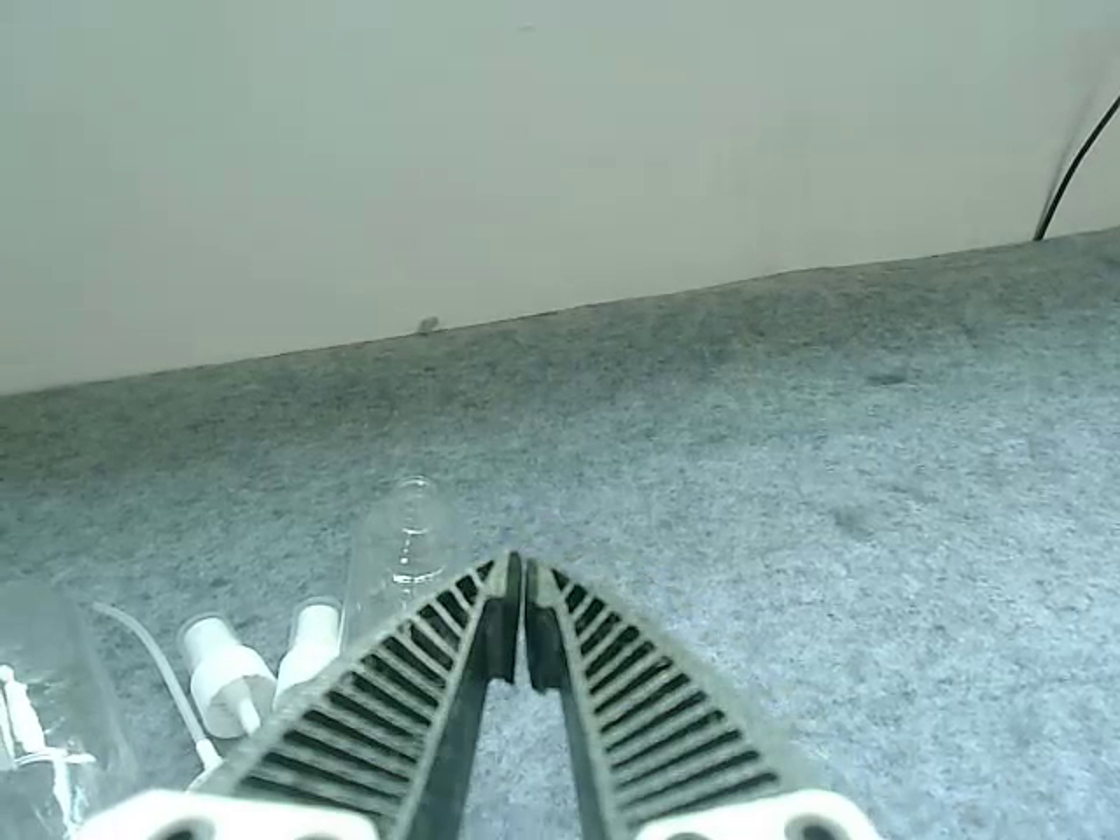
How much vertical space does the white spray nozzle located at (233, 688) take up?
Its top is 21 millimetres up.

